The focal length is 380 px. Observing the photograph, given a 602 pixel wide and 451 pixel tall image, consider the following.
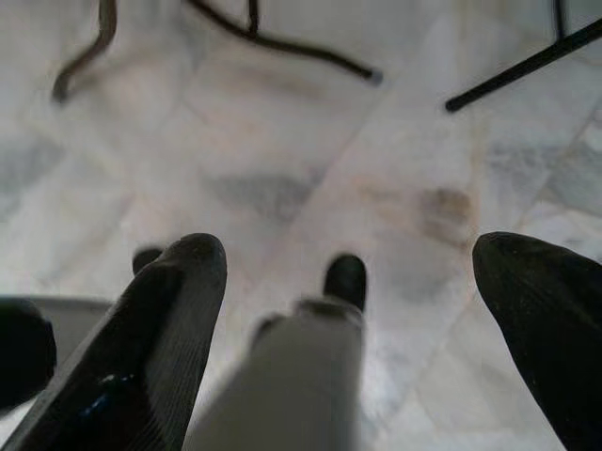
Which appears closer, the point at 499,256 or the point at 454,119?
the point at 499,256

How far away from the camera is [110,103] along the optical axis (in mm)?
760

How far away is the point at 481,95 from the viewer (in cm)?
61.4

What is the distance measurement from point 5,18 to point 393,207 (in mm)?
958

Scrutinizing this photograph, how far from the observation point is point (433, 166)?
2.173 feet

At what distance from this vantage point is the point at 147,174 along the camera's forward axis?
71.7 cm

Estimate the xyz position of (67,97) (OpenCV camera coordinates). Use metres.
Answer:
(-0.492, -0.254, 0.781)

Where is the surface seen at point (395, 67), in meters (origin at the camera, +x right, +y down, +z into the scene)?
(0.170, -0.279, 0.692)

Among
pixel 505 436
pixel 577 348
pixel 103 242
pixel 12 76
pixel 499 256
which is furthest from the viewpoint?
pixel 12 76

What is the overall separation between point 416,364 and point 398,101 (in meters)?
0.46

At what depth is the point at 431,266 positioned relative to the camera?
0.64 meters

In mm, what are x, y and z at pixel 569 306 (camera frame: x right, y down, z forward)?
(46, 15, 65)

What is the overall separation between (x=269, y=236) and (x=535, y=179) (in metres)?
0.47

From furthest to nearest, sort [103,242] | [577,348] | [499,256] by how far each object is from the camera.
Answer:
1. [103,242]
2. [499,256]
3. [577,348]

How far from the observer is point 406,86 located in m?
0.69

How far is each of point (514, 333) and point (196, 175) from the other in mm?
678

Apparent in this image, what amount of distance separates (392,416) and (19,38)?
1.09 m

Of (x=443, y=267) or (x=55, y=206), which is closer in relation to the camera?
(x=443, y=267)

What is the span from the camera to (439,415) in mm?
610

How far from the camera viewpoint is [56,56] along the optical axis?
813 millimetres

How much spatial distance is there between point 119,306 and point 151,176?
70.4cm

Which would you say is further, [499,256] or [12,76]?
[12,76]

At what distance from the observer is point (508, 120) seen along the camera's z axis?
66.1 cm
